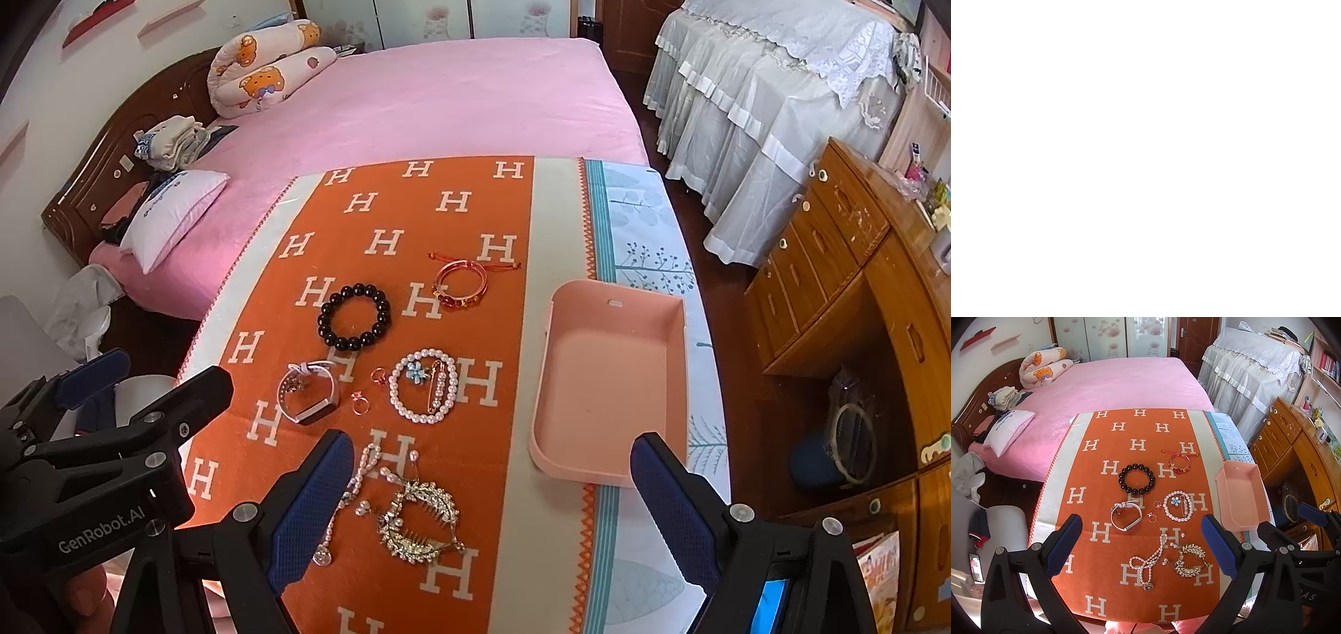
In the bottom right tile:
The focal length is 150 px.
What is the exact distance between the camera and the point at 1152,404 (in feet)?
3.026

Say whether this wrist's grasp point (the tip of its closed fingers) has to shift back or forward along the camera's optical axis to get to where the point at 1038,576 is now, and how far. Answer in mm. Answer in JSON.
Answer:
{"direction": "back", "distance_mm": 86}

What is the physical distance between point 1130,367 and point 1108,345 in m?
1.605

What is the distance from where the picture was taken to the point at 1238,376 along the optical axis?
122.6cm

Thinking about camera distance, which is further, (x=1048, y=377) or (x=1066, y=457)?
(x=1048, y=377)

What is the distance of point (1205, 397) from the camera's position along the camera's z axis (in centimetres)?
94.8

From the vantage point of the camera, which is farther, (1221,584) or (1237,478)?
(1237,478)

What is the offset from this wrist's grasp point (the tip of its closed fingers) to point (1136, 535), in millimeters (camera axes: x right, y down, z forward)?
(-16, 115, 205)

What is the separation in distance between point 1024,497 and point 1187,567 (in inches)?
59.59

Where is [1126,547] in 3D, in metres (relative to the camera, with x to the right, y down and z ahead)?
(-0.039, 0.176, 0.321)

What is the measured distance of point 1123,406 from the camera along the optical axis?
0.950 m

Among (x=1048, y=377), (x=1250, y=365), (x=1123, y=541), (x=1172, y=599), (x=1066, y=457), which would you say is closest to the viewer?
(x=1172, y=599)

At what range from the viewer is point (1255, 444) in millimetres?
1224

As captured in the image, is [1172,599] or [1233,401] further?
[1233,401]

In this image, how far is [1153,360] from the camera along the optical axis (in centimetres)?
169.3

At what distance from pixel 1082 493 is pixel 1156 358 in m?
2.237

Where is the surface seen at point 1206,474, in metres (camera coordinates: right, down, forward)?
(0.183, 0.008, 0.406)

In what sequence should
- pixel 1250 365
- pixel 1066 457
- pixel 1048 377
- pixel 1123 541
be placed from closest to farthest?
pixel 1123 541, pixel 1066 457, pixel 1250 365, pixel 1048 377

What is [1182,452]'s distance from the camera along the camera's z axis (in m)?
0.465

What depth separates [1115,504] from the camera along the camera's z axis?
35.3 centimetres

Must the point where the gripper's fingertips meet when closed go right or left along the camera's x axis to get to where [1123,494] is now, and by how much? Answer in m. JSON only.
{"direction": "left", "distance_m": 0.052}

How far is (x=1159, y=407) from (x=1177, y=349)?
2936 mm

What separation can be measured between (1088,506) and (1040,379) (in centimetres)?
211.9

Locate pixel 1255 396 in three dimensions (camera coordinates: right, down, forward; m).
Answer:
(1.096, -0.739, 1.028)

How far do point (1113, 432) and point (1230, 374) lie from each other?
5.954 feet

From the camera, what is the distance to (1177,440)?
0.496m

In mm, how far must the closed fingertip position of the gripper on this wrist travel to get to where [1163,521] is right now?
238
